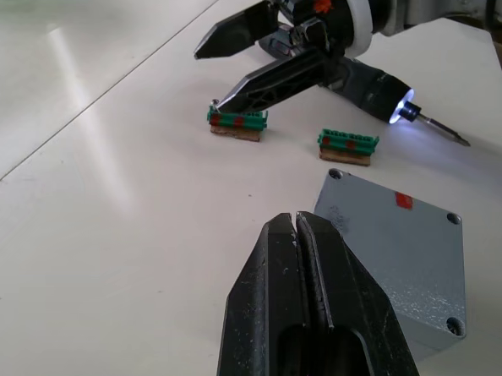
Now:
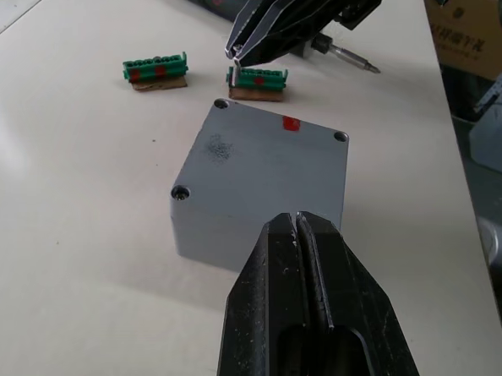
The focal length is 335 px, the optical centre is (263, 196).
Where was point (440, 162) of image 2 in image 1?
out of view
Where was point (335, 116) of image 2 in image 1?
[423, 186]
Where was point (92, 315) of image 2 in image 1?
[191, 371]
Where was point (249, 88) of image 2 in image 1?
[339, 150]
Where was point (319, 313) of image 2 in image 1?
on the gripper
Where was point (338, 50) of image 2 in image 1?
[427, 120]
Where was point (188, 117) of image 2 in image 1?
[282, 175]
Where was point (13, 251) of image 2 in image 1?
[120, 292]
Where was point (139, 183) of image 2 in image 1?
[236, 237]
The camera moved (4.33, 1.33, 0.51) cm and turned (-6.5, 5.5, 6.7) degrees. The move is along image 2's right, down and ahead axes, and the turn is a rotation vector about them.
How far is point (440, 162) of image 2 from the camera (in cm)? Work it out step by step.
In image 1: out of view, so can't triangulate
Depth by eye ≈ 27.3 cm
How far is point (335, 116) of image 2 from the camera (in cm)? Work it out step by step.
In image 1: (423, 186)
Lens distortion: small
With the camera's turn undone = (423, 186) rotated by (6.5, -5.5, -6.7) degrees = (383, 133)
Parallax in x = 383 - 335 = 48 px
Pixels from centre = 383 - 263 = 120 px
Depth = (focal length × move right - pixels from centre × move ahead) / parallax = (335 × 4.33 - 120 × 0.51) / 48 = (1450.55 - 61.2) / 48 = 1389.35 / 48 = 28.9 cm
